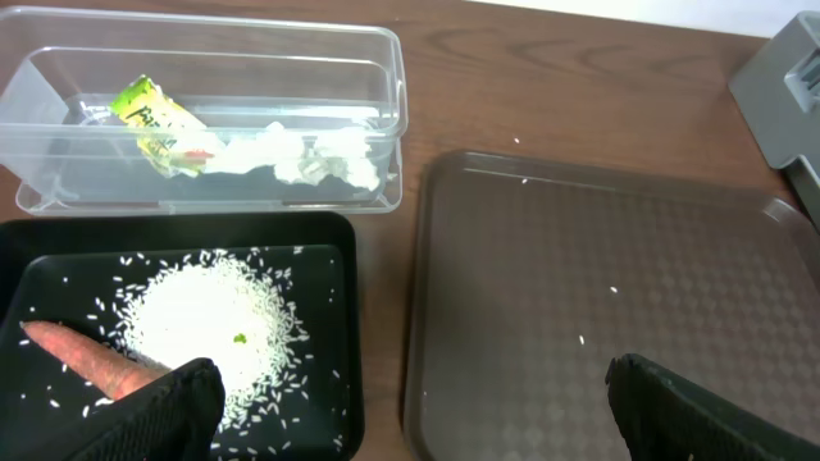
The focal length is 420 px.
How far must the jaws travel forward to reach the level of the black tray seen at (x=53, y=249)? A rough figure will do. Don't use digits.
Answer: Twenty-two centimetres
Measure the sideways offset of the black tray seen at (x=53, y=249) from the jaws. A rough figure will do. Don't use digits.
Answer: Left by twenty-nine centimetres
